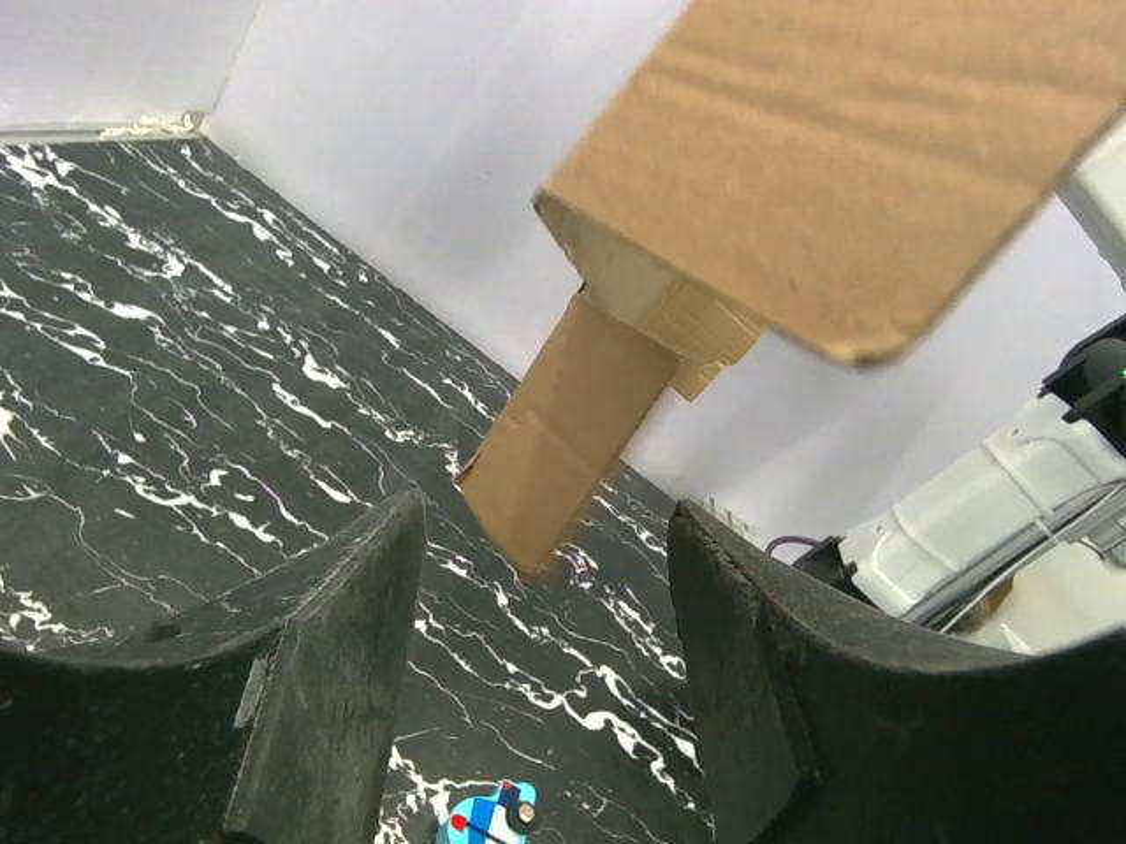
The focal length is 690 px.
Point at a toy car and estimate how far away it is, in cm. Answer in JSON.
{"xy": [498, 818], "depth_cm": 34.3}
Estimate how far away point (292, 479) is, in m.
0.45
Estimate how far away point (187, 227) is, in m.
0.59
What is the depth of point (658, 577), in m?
0.66
